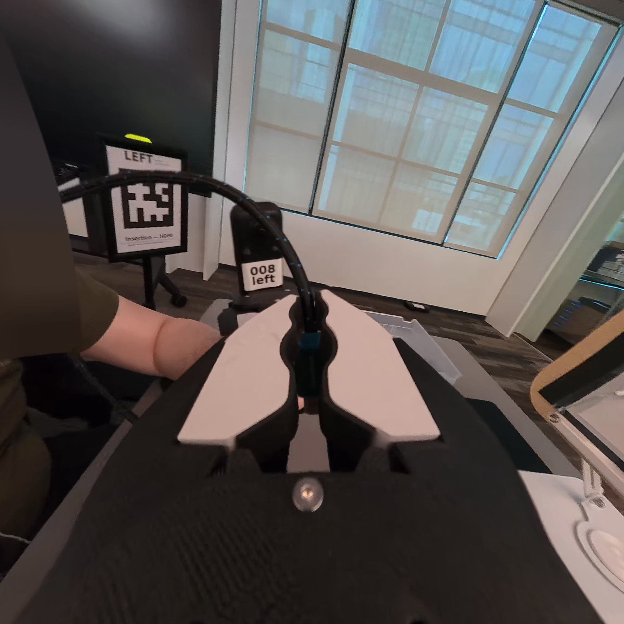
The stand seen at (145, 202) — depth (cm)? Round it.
73 cm
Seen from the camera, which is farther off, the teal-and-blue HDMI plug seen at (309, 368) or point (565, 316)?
point (565, 316)
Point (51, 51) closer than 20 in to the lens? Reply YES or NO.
NO
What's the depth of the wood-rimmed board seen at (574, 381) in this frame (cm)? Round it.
37 cm
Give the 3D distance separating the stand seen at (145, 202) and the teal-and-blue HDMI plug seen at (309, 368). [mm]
828 mm
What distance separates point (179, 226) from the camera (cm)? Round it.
85 cm
